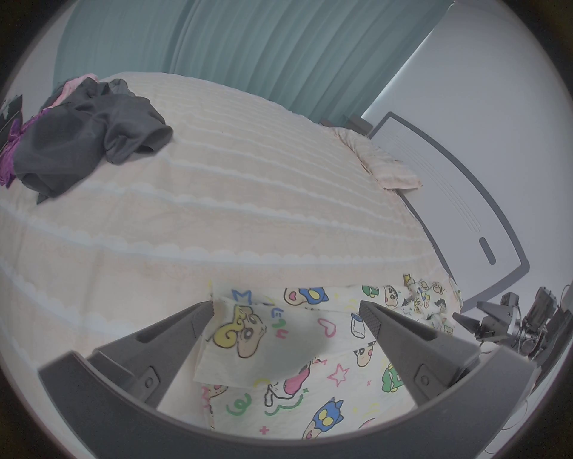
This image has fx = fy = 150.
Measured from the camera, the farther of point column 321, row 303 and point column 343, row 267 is point column 343, row 267.
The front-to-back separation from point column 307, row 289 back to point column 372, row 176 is 55.0 cm.
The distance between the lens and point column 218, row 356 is 7.6 cm.
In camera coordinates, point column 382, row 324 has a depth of 6.7 cm.
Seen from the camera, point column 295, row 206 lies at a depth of 26.7 cm.
